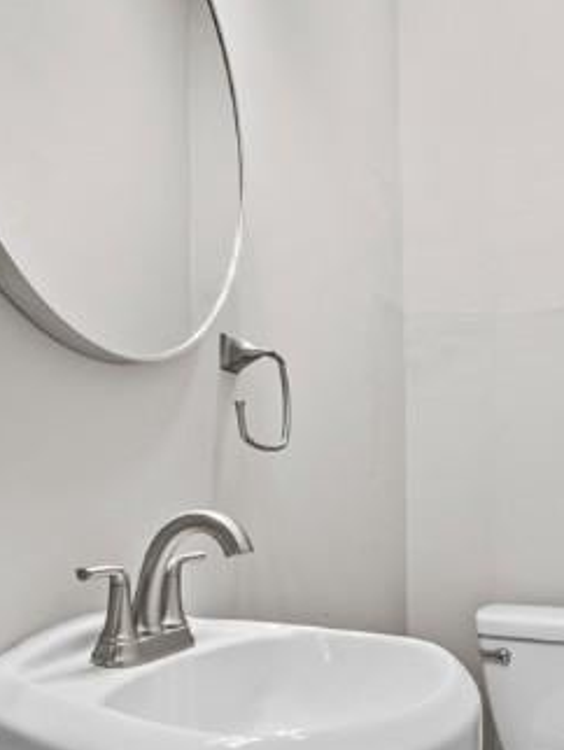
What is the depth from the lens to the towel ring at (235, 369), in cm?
131.2
